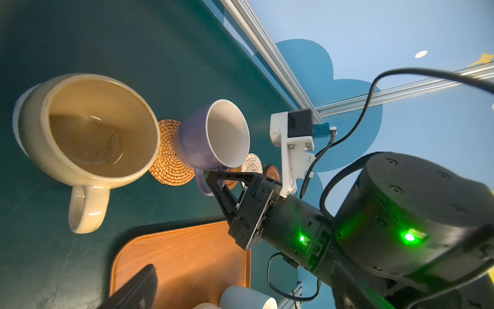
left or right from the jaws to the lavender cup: left
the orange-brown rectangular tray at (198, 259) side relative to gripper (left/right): left
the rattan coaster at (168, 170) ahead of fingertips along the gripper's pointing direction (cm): 19
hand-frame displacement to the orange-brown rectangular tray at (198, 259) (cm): left: 8 / down: 20 / forward: 16
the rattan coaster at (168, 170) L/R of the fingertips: left
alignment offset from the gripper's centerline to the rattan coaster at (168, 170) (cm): left: 12 / down: 4
